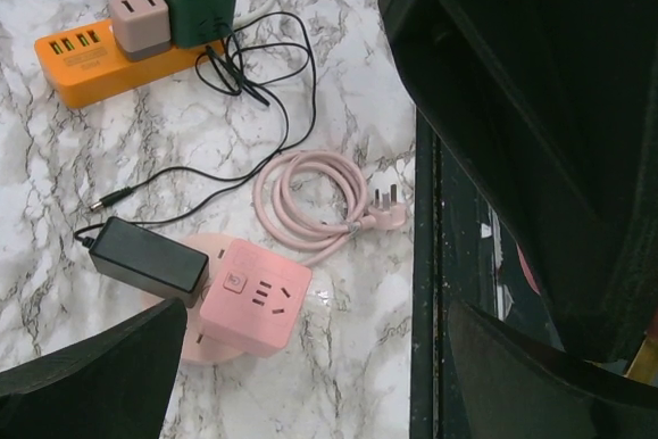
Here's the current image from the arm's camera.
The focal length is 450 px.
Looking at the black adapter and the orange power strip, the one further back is the orange power strip.
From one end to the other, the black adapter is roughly 7.4 centimetres.
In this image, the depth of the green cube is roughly 35.5 centimetres.
